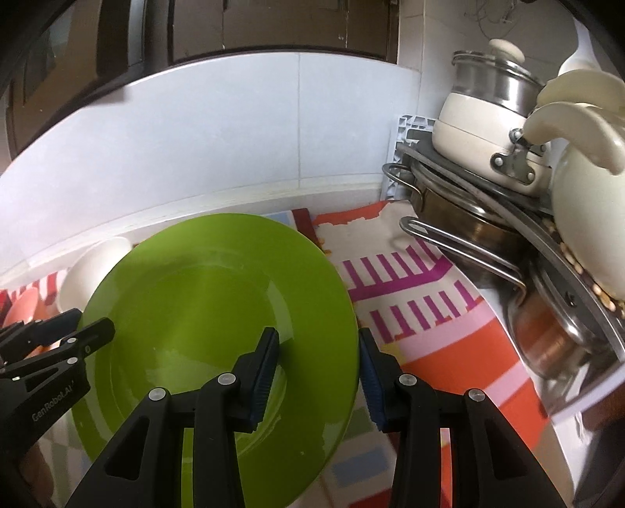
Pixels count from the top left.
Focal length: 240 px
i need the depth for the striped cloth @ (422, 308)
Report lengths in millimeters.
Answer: 221 millimetres.
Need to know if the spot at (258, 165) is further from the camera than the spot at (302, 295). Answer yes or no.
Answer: Yes.
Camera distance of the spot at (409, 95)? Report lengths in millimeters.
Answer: 248 millimetres.
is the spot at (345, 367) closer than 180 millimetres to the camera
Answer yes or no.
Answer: Yes.
